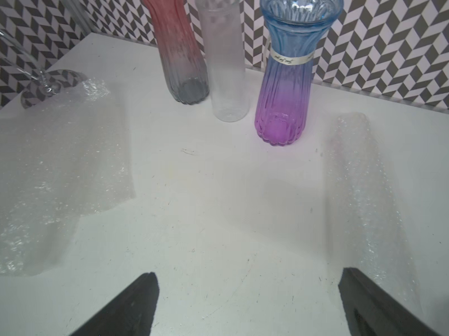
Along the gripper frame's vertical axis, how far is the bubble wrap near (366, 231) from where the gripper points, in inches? 3.6 inches down
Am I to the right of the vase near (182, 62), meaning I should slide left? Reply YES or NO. YES
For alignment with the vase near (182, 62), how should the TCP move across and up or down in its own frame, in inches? 4.0 inches to the left / 4.2 inches up
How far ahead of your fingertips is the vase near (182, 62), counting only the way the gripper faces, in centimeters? Approx. 37.4 centimeters
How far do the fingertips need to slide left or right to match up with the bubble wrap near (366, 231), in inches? 7.1 inches to the right
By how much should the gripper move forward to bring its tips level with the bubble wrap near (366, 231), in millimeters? Approx. 134 millimeters
